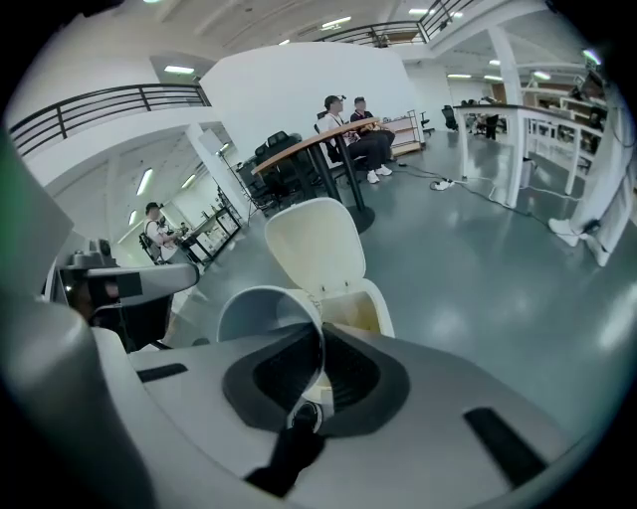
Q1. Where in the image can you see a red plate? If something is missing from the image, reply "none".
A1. none

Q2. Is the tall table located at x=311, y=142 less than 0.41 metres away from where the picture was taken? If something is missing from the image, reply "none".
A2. no

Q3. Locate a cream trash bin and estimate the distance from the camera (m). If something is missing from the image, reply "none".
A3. x=360, y=309, 0.452 metres

